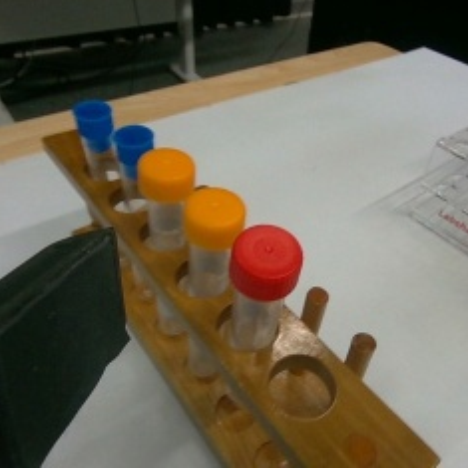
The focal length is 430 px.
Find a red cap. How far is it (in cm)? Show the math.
Position in the image: (267, 257)
Opposite edges: (265, 226), (265, 299)
Size in the image = 299 - 226 = 73 px
True size ≈ 2.1 cm
Depth = focal length * true size / size in the image = 430 * 2.1 / 73 = 12.4 cm
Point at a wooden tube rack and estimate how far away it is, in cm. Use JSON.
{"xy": [305, 391], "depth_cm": 15.5}
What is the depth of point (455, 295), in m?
0.299
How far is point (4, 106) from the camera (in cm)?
157.6
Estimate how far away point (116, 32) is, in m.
2.056
